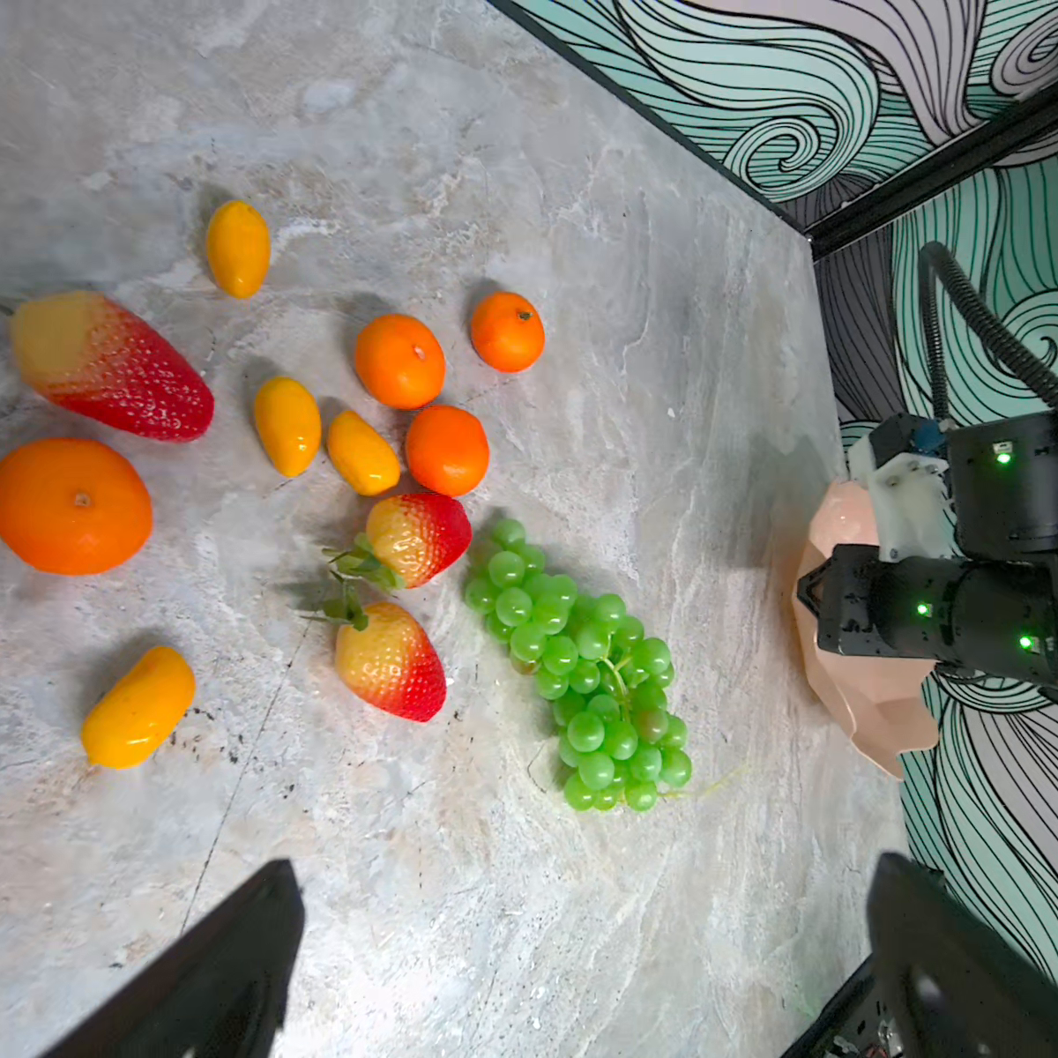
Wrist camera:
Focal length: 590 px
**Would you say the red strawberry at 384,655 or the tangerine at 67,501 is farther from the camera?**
red strawberry

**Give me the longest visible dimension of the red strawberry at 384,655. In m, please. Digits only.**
0.054

